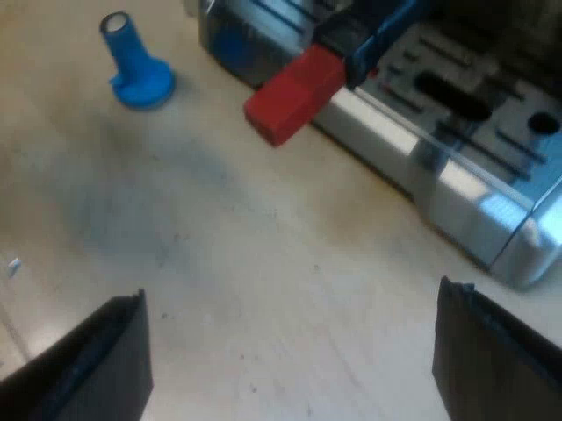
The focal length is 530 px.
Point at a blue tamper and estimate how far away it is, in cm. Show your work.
Location: (136, 66)
Endpoints: (99, 27), (160, 104)
Size in the image = sqrt((160 - 99)^2 + (104 - 27)^2) = 98 px
True size: about 7.3 cm
Distance from the camera = focal length * true size / size in the image = 530 * 7.3 / 98 = 39.5 cm
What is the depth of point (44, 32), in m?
0.51
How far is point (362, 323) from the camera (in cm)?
34.2
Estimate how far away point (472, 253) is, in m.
0.35
